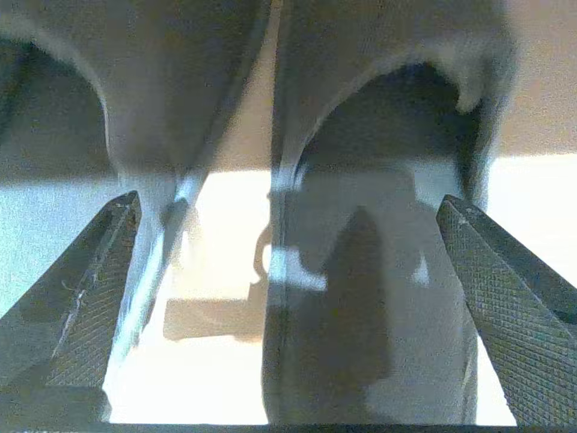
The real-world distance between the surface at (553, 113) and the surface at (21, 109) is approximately 25 cm.
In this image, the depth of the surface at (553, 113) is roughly 20 cm.
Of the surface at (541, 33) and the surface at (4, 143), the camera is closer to the surface at (4, 143).
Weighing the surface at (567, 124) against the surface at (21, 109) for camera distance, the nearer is the surface at (21, 109).
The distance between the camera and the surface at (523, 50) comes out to 19 cm.
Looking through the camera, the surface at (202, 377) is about 21 cm away.
